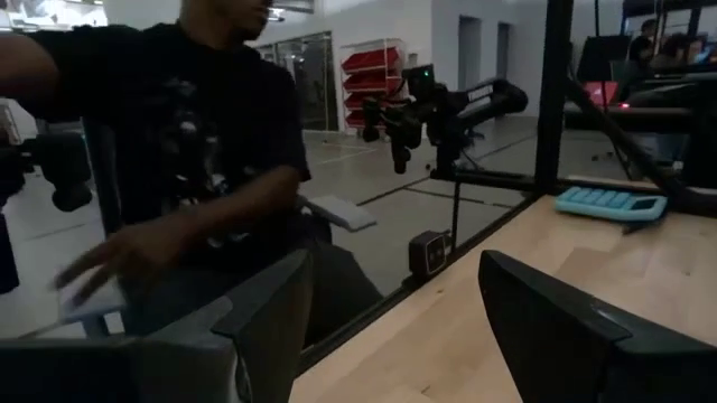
Range to point (x=633, y=209)? Around 56.0 cm.
Determine whether point (x=331, y=84) or point (x=141, y=88) is closer to the camera. Point (x=141, y=88).
For this image, is the camera closer to point (x=599, y=207) or not, when compared with point (x=664, y=320)? No.
Tell me the distance between point (x=441, y=281) and point (x=331, y=84). Around 376.4 cm.
Tell me how far into the scene point (x=335, y=34) sits, measured from the camera. Around 376.2 cm.
